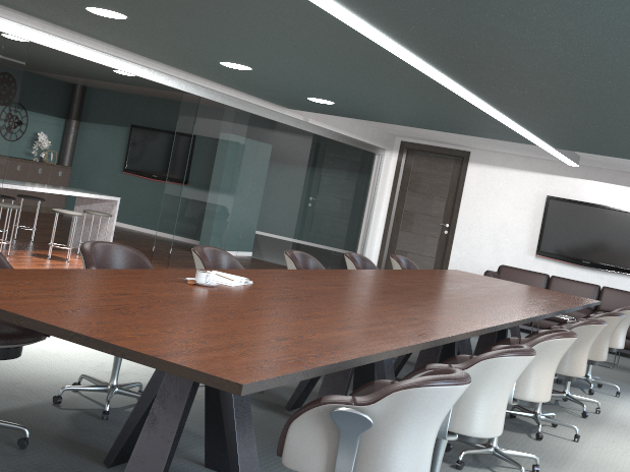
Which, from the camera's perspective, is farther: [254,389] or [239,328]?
[239,328]

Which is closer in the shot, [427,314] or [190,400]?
[190,400]

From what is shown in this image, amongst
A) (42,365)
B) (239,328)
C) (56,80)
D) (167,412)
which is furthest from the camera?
(56,80)

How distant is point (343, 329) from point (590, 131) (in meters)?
4.00

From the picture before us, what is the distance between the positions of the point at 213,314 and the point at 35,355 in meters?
2.24

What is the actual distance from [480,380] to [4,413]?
80.8 inches

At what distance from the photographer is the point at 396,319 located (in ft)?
13.5

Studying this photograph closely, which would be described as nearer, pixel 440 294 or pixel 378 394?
pixel 378 394

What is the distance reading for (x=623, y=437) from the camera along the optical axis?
6.02m

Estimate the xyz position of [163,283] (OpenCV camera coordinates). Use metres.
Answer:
(-0.64, 0.20, 3.80)

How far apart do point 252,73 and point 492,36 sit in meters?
3.43

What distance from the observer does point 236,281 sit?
4.20m

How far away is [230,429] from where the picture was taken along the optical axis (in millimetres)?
3318

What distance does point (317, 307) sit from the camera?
3.99m

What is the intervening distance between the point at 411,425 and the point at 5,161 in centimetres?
468

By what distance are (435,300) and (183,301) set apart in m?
2.29

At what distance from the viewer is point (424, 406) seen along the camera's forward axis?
2580 millimetres

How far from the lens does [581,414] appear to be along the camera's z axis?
643 cm

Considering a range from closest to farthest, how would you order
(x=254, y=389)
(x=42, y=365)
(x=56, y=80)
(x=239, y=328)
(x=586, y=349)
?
(x=254, y=389), (x=239, y=328), (x=42, y=365), (x=586, y=349), (x=56, y=80)

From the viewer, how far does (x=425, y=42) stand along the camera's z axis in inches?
174

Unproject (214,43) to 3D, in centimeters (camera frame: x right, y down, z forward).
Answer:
(-66, -126, 584)

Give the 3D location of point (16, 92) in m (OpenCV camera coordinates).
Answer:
(-2.13, -1.03, 6.37)

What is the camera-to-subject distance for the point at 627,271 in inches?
455
